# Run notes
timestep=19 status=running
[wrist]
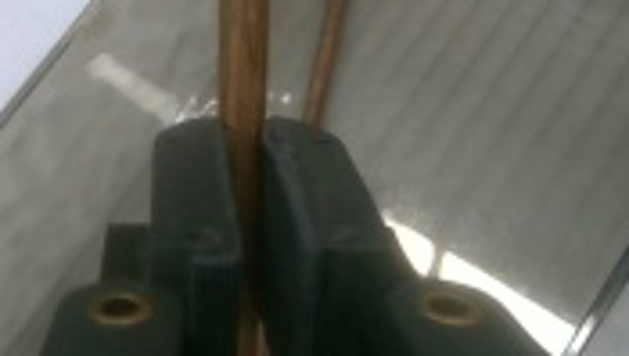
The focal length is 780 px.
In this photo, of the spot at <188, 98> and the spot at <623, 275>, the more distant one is the spot at <188, 98>.
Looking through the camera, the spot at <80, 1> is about 12.6 inches away.
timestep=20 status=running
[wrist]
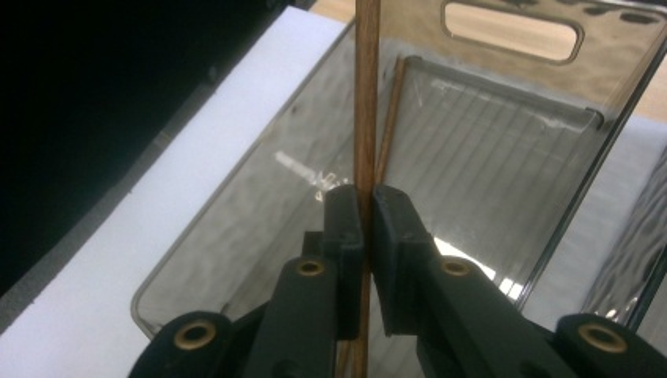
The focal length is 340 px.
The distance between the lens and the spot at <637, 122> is 8.2 inches.
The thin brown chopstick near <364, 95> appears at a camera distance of 3.3 inches.
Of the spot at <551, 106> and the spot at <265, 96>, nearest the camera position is the spot at <551, 106>.
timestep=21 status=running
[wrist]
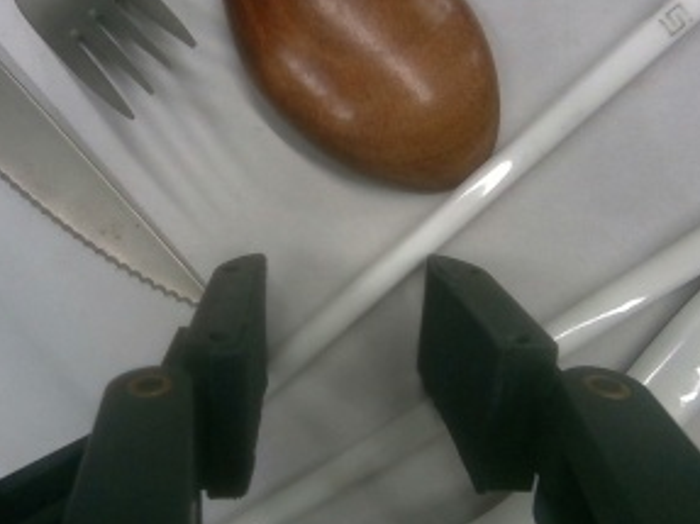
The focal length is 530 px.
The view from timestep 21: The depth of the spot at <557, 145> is 4.4 inches.
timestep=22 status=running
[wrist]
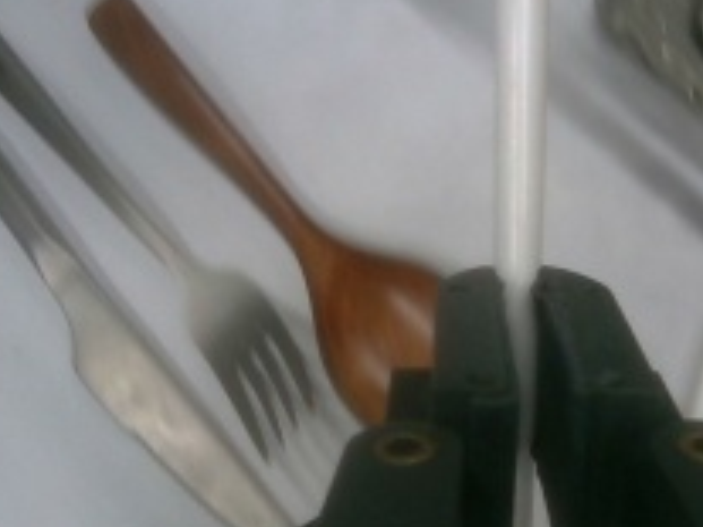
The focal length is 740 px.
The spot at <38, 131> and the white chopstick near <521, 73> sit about 7.6 inches from each other.
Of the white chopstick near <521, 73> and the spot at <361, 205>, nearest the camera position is the white chopstick near <521, 73>.
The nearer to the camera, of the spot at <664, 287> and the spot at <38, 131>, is the spot at <664, 287>.
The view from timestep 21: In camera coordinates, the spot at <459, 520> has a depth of 4.4 inches.
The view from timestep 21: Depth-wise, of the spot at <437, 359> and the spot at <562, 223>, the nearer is the spot at <437, 359>.
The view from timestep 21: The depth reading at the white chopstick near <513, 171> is 4.4 inches.
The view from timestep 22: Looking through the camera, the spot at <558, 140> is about 7.4 inches away.
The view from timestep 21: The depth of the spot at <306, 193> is 4.4 inches.
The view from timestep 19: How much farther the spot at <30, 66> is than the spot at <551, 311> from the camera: 2.9 inches.
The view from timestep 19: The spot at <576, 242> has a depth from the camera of 9.6 inches.
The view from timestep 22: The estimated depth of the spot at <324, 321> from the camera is 7.6 inches.
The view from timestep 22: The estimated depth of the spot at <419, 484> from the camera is 2.4 inches.
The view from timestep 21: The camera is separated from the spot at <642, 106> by 4.4 inches.
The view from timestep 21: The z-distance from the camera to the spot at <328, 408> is 4.4 inches.
